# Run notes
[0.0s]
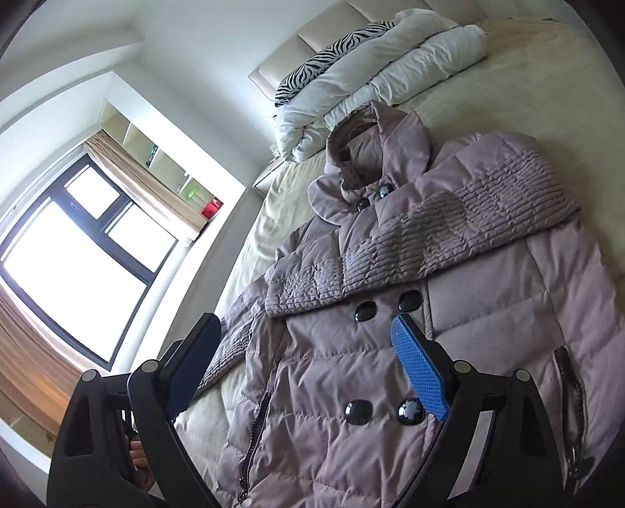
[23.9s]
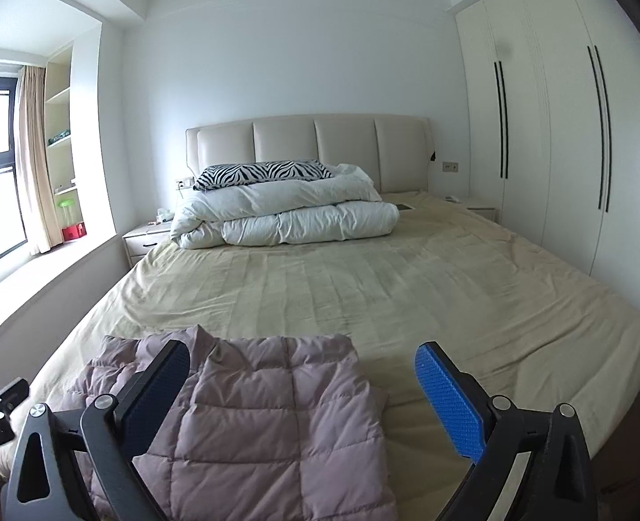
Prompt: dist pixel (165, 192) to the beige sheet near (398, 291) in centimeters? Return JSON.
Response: {"result_cm": 180.2}

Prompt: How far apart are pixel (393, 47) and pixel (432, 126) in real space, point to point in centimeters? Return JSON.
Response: {"result_cm": 64.8}

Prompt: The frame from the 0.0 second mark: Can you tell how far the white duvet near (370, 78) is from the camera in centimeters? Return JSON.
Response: {"result_cm": 66.1}

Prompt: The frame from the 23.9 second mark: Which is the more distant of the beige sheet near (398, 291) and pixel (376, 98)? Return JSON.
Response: {"result": "pixel (376, 98)"}

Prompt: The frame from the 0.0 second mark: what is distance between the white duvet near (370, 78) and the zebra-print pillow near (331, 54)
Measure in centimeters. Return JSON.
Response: {"result_cm": 17.6}

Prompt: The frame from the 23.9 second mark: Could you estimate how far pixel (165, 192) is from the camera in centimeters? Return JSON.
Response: {"result_cm": 175.6}

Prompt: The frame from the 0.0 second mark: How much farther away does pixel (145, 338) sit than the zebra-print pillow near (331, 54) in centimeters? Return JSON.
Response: {"result_cm": 86.0}

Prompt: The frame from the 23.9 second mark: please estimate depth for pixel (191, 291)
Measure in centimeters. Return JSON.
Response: {"result_cm": 71.2}

